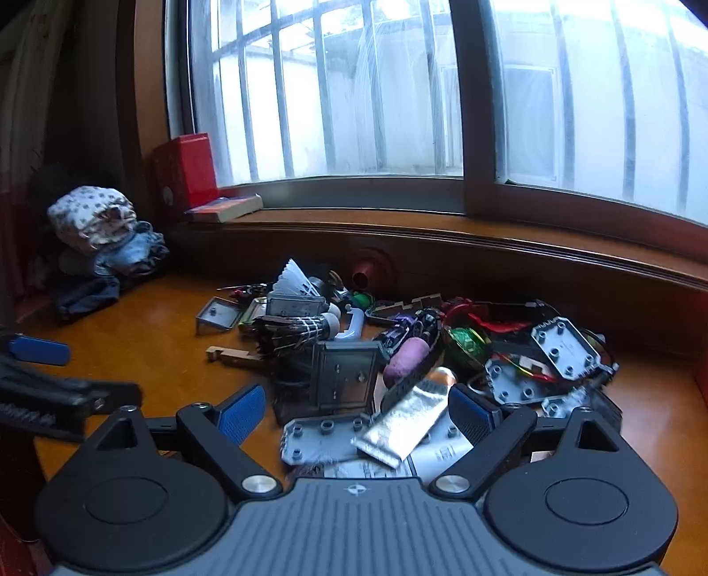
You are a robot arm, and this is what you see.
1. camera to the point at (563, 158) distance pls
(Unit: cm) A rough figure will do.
43 cm
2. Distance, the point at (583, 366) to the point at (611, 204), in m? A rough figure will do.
0.24 m
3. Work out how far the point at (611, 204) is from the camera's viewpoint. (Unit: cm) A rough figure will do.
32 cm
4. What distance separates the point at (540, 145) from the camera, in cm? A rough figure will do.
44 cm
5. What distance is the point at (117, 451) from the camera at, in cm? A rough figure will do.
6 cm
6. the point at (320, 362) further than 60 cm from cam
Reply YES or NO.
NO
